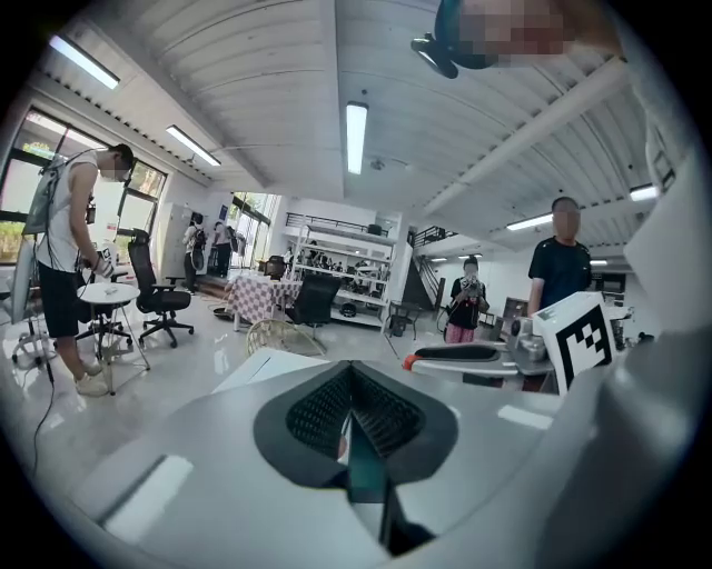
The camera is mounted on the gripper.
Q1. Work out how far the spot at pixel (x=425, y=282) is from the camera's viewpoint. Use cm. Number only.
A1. 548.6

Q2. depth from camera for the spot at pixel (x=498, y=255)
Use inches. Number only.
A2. 165.9

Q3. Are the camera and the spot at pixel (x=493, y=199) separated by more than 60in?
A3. yes

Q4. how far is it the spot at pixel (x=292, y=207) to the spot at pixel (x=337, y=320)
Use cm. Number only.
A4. 413.0

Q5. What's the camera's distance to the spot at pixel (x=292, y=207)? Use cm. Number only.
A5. 522.0

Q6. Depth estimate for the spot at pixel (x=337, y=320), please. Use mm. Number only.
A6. 3504

